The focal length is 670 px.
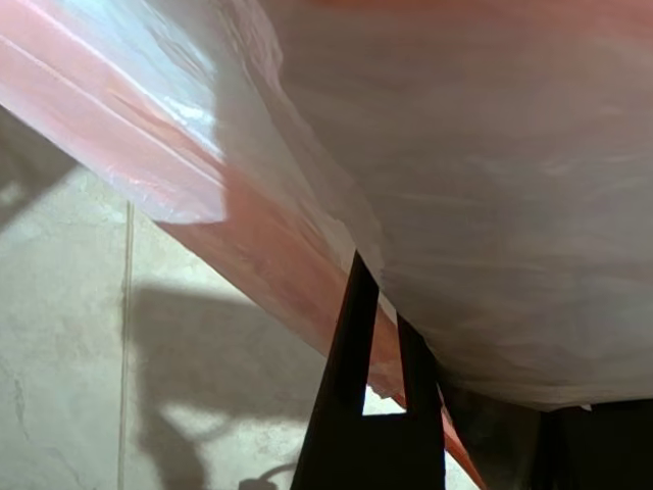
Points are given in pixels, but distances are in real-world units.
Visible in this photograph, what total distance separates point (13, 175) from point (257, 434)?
195 millimetres

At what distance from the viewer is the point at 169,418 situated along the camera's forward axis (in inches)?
15.76

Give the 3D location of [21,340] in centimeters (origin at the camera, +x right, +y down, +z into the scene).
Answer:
(-16.5, 5.2, 38.3)

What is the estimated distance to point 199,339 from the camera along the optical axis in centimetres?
37.9

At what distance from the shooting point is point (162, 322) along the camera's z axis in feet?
1.212

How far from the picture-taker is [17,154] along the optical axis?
0.325 m

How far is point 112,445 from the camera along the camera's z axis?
0.419 m

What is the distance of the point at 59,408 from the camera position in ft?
1.339

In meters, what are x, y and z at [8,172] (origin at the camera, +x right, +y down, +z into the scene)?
(-0.148, -0.034, 0.329)

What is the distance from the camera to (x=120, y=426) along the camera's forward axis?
1.342 feet

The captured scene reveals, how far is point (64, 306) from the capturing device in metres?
0.366

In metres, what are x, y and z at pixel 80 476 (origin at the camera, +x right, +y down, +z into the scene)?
(-0.155, 0.148, 0.441)

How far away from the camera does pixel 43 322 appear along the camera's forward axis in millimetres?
373
